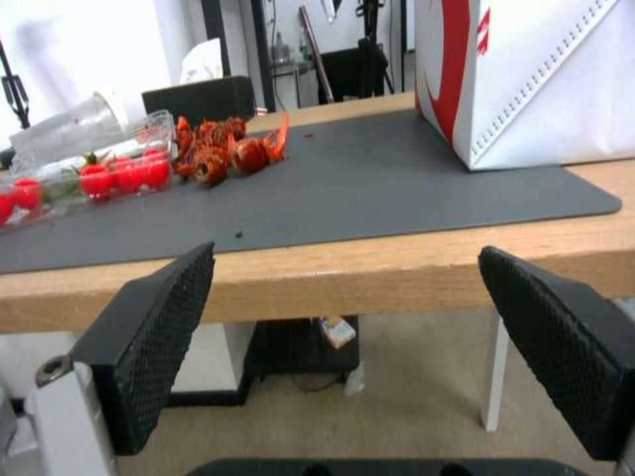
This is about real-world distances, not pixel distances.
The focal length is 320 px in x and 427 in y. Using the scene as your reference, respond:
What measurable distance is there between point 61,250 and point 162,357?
24.8 cm

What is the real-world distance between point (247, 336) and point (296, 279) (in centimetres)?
114.4

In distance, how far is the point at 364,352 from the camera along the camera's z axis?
126.9cm

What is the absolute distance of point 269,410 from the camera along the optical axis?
1.120m

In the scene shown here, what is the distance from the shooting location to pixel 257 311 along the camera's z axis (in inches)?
7.49

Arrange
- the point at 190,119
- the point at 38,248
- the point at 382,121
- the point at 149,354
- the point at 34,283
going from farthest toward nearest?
the point at 190,119, the point at 382,121, the point at 38,248, the point at 34,283, the point at 149,354

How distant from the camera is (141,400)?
7.4 centimetres

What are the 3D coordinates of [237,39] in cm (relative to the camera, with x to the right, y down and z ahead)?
(-27.3, -49.7, 105.8)

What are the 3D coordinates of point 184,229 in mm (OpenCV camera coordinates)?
(-108, -6, 256)

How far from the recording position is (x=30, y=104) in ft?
2.865

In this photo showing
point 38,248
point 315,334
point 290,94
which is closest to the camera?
point 38,248

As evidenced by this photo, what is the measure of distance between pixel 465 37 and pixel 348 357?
39.59 inches

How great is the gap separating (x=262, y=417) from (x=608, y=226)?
1102 millimetres

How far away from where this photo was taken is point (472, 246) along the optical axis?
0.178 metres

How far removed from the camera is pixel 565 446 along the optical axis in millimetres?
904

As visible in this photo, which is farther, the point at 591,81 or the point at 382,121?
the point at 382,121

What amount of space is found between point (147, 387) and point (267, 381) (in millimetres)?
1215

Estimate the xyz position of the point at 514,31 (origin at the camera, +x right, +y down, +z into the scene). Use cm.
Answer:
(13.9, -11.2, 22.7)

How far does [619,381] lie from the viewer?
2.61 inches

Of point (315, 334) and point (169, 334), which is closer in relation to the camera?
point (169, 334)

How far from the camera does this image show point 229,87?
710mm

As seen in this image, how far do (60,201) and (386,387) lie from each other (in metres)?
1.030

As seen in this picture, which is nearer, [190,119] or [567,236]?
[567,236]
